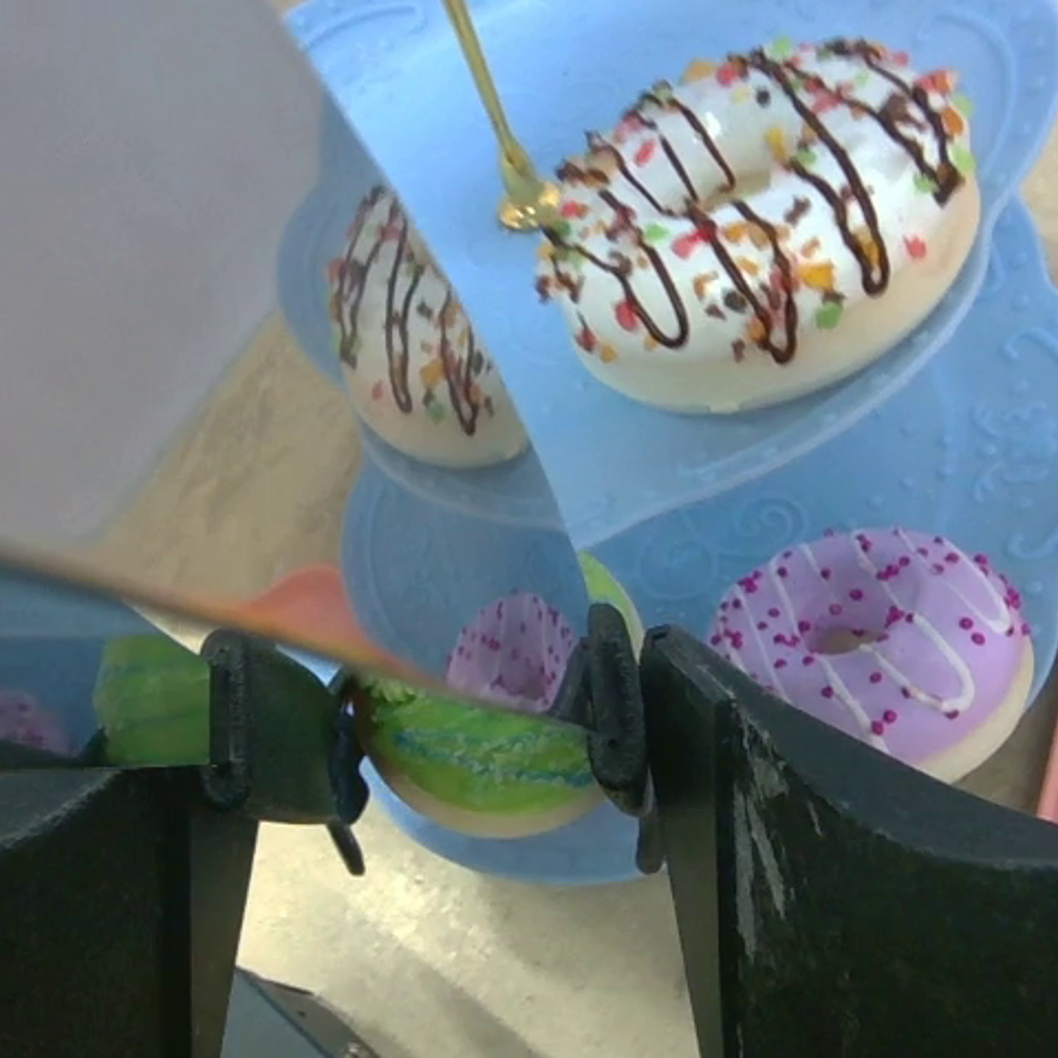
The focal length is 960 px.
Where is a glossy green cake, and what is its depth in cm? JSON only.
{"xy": [488, 761], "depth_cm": 12.6}
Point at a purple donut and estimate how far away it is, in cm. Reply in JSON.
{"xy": [867, 635], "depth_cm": 19.8}
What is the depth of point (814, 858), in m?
0.077
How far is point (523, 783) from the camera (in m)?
0.126
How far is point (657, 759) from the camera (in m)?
0.138
